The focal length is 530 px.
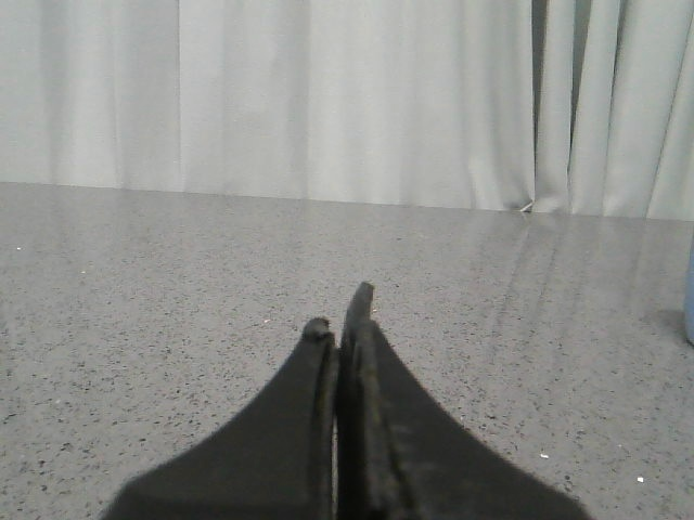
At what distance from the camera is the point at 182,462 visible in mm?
64

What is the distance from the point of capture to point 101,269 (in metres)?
0.48

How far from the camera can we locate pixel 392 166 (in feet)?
2.58

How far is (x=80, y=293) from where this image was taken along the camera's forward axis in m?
0.42

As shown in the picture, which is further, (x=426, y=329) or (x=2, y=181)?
(x=2, y=181)

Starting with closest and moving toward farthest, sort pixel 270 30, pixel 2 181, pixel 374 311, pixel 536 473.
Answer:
pixel 536 473 < pixel 374 311 < pixel 270 30 < pixel 2 181

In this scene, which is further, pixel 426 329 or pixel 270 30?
pixel 270 30

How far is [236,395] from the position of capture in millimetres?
300

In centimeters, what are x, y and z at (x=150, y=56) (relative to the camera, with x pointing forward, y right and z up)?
(72.9, -26.9, 24.4)

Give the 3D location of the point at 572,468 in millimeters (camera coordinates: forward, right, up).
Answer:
(260, 109, -113)

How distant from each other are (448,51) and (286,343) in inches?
20.92

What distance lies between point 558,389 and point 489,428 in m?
0.07

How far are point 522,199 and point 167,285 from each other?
0.56 meters

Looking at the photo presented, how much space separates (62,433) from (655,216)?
84.1cm

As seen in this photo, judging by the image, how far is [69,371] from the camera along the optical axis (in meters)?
0.32

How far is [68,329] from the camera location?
363 millimetres

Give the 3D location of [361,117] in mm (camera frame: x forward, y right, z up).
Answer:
(763, 20, 170)

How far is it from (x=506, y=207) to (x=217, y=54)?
0.47 meters

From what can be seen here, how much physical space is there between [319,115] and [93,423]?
0.56 metres

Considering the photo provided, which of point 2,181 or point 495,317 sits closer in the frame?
point 495,317

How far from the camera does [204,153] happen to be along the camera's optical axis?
77.1cm

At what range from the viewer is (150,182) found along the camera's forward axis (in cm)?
78.2

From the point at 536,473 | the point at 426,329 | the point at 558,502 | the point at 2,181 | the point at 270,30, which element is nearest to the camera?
the point at 558,502
